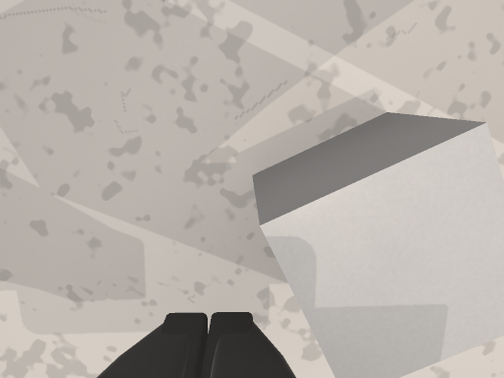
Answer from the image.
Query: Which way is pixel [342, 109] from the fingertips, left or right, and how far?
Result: Right by 3.4 cm
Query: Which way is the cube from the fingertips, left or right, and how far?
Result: Right by 3.4 cm
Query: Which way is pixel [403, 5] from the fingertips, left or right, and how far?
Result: Right by 4.7 cm
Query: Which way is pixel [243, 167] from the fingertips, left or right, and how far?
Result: Right by 0.8 cm
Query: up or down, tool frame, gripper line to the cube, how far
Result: Up by 3.7 cm
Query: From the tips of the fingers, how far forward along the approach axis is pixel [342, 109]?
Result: About 1.5 cm
